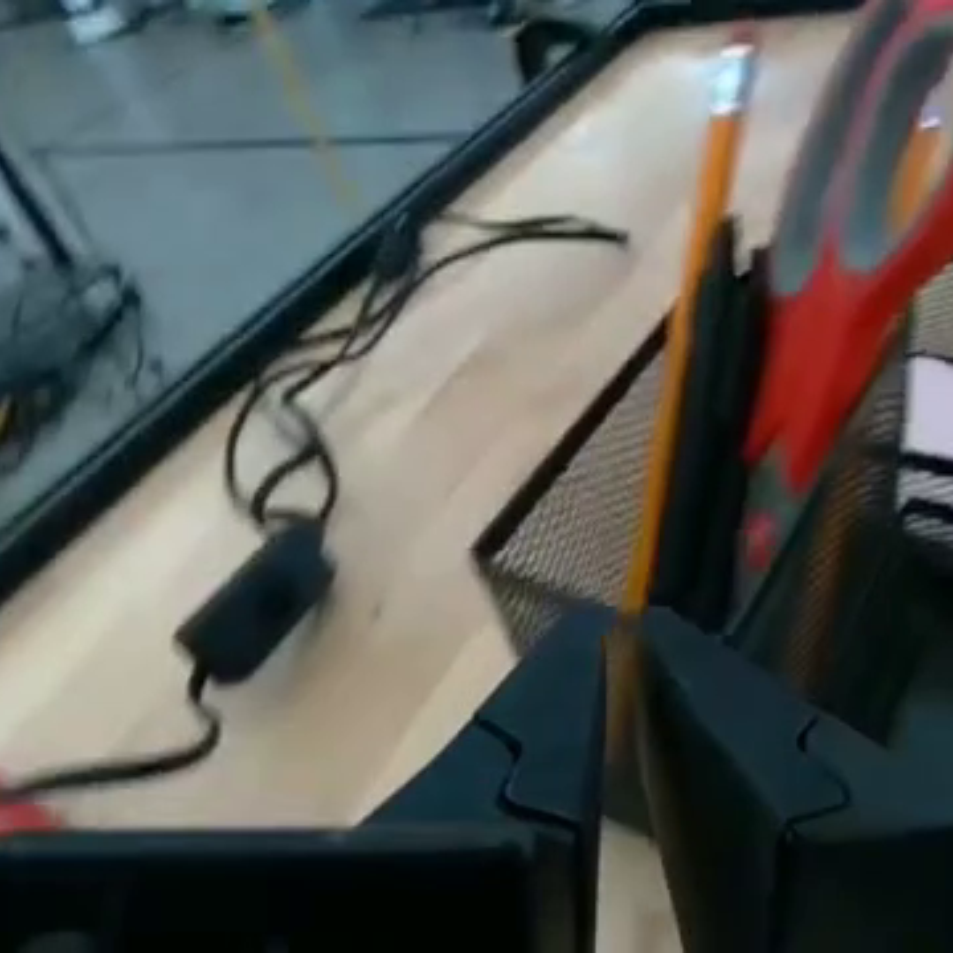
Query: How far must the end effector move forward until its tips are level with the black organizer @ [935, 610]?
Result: about 11.6 cm
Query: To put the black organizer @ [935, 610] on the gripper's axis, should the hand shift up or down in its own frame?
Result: down
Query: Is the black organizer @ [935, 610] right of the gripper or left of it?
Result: right
